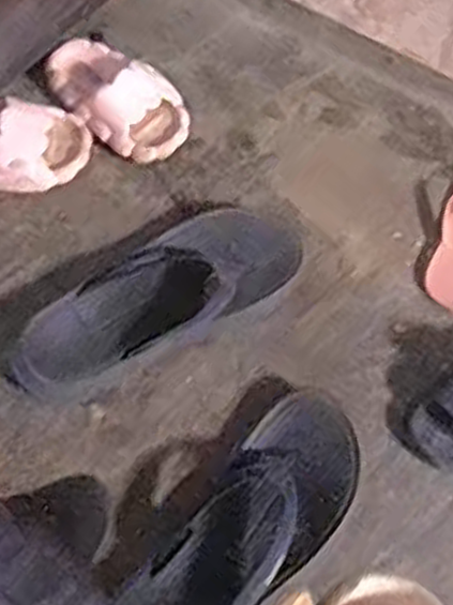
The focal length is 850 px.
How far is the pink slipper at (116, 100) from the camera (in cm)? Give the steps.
Opposite edges: (62, 43), (176, 151)
Actual size parallel to the image plane ≈ 17.3 cm
Size in pixels = √((176 - 62)² + (151 - 43)²) = 157 px
Depth = focal length · actual size / size in pixels = 850 · 17.3 / 157 = 93.7 cm
